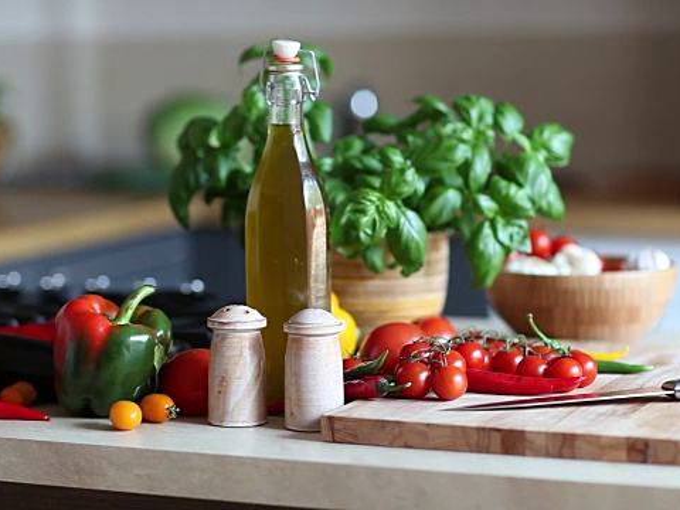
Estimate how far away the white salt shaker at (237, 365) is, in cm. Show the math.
Endpoints: (237, 304), (236, 427)
Actual size ≈ 9.5 cm
Apparent size = √((237 - 236)² + (427 - 304)²) = 123 px
Focal length ≈ 1910 px
Distance = focal length × actual size / apparent size = 1910 × 9.5 / 123 = 147.5 cm
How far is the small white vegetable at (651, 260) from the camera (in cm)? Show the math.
Endpoints: (625, 260), (672, 260)
Actual size ≈ 4.5 cm
Apparent size = 672 - 625 = 47 px
Distance = focal length × actual size / apparent size = 1910 × 4.5 / 47 = 182.9 cm
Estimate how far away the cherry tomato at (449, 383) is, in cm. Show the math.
Endpoints: (430, 383), (467, 383)
Actual size ≈ 2.8 cm
Apparent size = 467 - 430 = 37 px
Distance = focal length × actual size / apparent size = 1910 × 2.8 / 37 = 144.5 cm
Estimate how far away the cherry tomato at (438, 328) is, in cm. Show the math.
Endpoints: (414, 324), (454, 326)
Actual size ≈ 3.6 cm
Apparent size = √((454 - 414)² + (326 - 324)²) = 40 px
Distance = focal length × actual size / apparent size = 1910 × 3.6 / 40 = 171.9 cm
